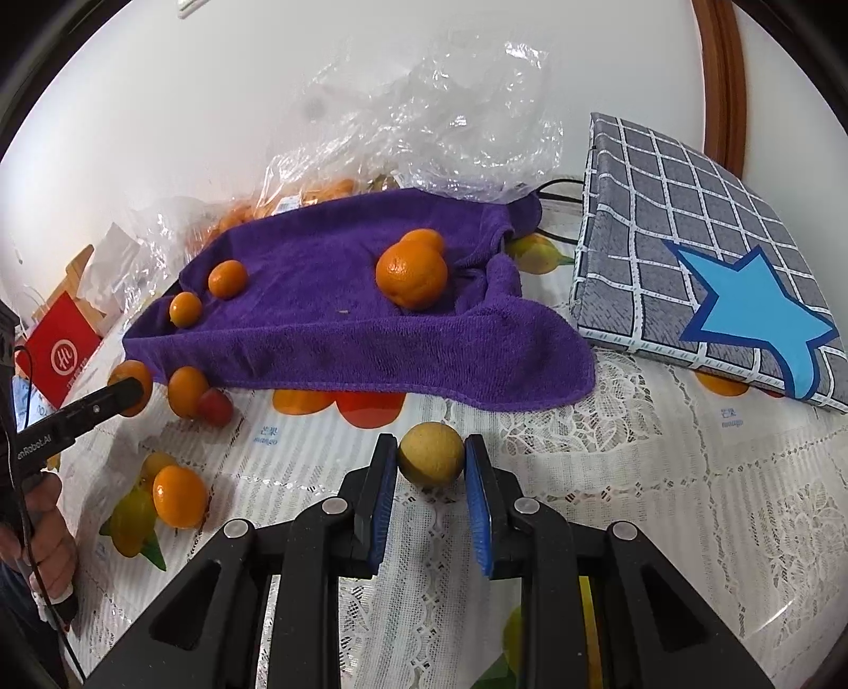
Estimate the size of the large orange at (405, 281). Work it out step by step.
True span ≈ 3.9 cm
Edge pixels: (391, 300), (432, 248)
Span in the image = √((432 − 391)² + (300 − 248)²) = 66 px
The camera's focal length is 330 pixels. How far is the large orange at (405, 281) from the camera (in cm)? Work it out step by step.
Depth = focal length × true span / span in the image = 330 × 3.9 / 66 = 19.5 cm
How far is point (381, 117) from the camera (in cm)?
33.1
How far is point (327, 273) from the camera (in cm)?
25.8
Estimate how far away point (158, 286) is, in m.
0.339
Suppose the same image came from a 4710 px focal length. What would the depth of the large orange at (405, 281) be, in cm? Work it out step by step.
Depth = focal length × true span / span in the image = 4710 × 3.9 / 66 = 278.3 cm
